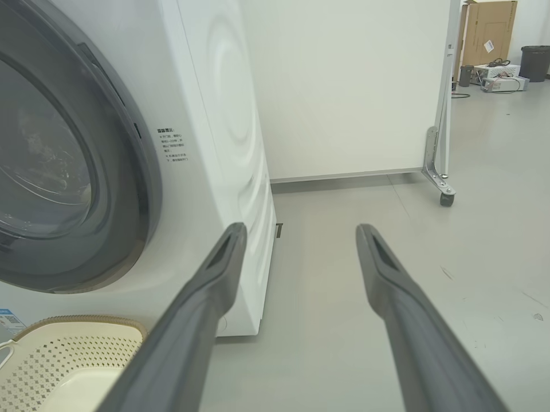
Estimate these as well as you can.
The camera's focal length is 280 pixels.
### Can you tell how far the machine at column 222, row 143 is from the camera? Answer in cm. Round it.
46 cm

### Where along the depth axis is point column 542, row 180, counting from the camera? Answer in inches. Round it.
39 in

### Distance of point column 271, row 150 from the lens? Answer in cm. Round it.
104 cm

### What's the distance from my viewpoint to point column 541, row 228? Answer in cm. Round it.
78 cm

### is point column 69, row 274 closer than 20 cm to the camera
no

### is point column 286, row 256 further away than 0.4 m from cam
yes

